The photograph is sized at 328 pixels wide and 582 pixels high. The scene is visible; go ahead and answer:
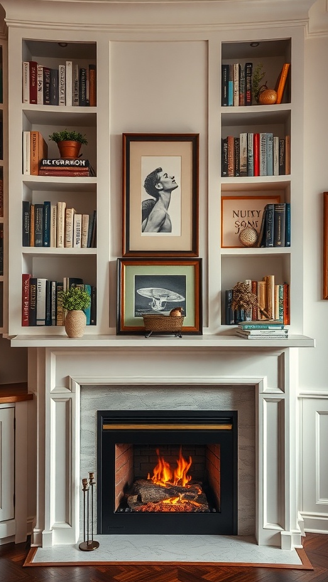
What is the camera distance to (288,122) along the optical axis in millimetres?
2963

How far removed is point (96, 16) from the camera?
2.88 m

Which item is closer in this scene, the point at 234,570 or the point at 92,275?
the point at 234,570

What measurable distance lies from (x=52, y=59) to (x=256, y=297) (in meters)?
1.99

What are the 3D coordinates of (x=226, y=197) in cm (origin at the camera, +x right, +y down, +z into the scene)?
(39, -59, 309)

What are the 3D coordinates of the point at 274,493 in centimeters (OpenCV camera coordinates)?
(62, 114, 275)

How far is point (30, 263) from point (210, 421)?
4.83ft

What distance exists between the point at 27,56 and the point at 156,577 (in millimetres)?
3056

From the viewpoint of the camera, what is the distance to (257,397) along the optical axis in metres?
2.79

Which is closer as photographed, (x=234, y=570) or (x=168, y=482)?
(x=234, y=570)

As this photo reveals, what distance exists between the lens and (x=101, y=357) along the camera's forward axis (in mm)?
2804

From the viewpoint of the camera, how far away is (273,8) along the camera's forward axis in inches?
112

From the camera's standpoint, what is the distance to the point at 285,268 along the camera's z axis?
2984 mm

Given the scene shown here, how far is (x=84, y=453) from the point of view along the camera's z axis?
2841mm

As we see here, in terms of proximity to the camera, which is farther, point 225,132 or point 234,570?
point 225,132

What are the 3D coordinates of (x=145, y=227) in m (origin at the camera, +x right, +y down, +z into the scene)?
(-0.11, -0.38, 2.93)

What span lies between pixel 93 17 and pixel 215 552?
3.11 m

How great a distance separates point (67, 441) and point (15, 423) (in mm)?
351

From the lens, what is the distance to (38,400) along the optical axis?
2.82 m

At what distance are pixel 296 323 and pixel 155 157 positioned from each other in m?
1.29

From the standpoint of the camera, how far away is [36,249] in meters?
2.88
